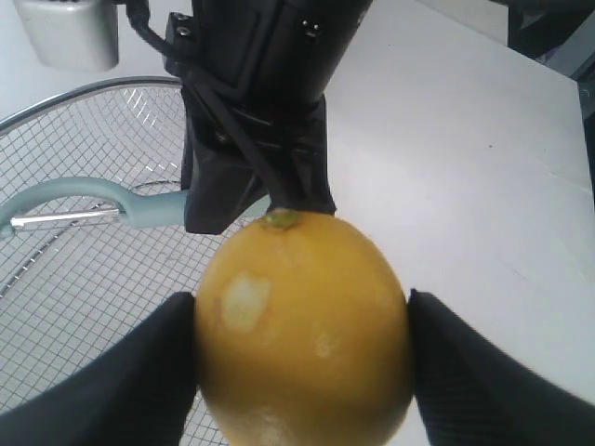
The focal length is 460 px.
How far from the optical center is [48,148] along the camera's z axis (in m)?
0.295

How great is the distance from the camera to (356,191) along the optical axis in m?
0.412

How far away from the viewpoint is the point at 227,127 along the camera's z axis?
6.36 inches

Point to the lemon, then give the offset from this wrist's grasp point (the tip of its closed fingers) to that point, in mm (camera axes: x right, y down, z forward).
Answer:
(302, 324), offset (0, -8, -29)

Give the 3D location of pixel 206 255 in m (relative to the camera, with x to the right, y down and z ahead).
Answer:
(-0.062, 0.037, 0.318)

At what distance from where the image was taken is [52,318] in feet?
0.882

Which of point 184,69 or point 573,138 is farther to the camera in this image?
point 573,138

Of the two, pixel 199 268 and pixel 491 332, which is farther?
pixel 491 332

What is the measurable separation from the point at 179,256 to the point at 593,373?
0.333 metres

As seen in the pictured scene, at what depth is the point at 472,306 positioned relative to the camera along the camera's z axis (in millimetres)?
373

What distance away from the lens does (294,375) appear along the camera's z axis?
0.089 m

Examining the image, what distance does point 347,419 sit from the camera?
90 mm

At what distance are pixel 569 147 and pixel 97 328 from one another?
535mm

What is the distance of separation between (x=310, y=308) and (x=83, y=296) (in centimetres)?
23.3

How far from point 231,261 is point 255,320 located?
0.015 meters

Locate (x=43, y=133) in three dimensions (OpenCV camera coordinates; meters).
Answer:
(-0.160, -0.044, 0.292)

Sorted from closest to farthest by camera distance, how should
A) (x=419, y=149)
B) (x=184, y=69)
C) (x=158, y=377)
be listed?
(x=158, y=377)
(x=184, y=69)
(x=419, y=149)

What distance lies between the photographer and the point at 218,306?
0.097 meters
